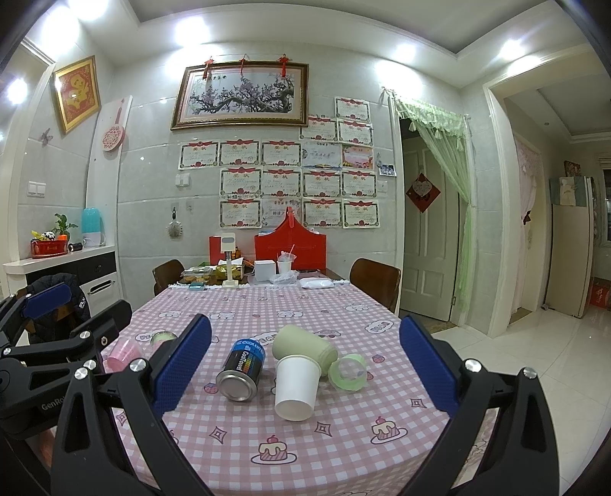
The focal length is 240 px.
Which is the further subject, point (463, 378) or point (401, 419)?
point (401, 419)

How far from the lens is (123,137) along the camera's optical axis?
1.208 metres

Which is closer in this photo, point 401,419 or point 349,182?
point 401,419

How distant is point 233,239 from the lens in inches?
39.49

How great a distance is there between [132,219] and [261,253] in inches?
39.37

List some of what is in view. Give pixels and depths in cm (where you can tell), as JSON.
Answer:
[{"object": "pale green cup", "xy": [304, 346], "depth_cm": 38.6}, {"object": "white paper cup", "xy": [296, 384], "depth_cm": 28.9}, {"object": "pink checked tablecloth", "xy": [324, 450], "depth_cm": 21.4}, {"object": "pink cup", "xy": [121, 352], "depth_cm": 30.6}, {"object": "blue can", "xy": [242, 372], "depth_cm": 30.2}, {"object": "clear green tape roll", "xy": [346, 372]}]

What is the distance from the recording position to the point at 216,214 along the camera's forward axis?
145.1 centimetres

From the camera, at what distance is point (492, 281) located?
5.464ft

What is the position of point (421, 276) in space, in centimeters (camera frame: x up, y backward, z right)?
(-29.1, -236.3, 128.7)

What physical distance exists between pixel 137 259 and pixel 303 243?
46.71 inches

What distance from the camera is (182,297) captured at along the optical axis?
2.648 ft

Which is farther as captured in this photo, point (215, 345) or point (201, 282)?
point (201, 282)

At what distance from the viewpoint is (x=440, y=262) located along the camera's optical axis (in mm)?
2161

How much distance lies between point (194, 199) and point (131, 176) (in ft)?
1.873

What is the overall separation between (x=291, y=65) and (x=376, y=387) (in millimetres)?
1958

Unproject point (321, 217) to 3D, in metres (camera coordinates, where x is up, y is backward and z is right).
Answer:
(0.214, -1.572, 0.115)

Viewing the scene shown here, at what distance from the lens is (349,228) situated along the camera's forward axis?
5.290 ft

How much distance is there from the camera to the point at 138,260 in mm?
1377
